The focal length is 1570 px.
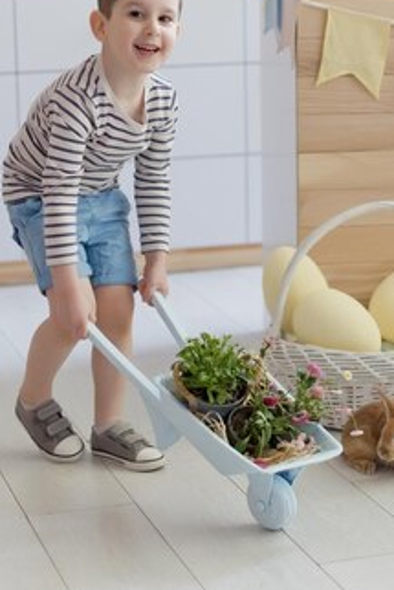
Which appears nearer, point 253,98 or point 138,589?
point 138,589

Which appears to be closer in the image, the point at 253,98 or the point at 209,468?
the point at 209,468

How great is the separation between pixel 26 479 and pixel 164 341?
3.06ft

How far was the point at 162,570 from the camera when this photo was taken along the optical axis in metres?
2.05

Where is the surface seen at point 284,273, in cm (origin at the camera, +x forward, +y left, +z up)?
(264, -15, 4)

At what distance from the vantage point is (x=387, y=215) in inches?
112

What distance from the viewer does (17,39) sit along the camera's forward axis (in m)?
3.86

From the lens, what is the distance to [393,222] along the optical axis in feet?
9.37

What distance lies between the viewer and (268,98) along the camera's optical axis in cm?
304

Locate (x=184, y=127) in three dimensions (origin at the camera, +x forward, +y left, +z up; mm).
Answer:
(3994, 33, 428)

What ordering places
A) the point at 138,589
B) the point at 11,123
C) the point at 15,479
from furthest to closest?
the point at 11,123 → the point at 15,479 → the point at 138,589

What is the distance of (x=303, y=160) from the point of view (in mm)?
2822

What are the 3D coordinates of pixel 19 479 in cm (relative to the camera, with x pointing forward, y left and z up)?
(243, 27, -28)

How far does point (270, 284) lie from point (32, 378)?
514 millimetres

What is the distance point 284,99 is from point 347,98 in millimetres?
134

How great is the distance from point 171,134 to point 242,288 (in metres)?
1.47

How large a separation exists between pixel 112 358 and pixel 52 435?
36 centimetres

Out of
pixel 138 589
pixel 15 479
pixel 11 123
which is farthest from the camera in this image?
pixel 11 123

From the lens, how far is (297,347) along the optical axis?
2.55 meters

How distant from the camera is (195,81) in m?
3.98

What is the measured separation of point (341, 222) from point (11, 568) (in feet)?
2.87

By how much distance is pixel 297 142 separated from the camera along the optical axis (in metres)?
2.82

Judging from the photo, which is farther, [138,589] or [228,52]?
[228,52]
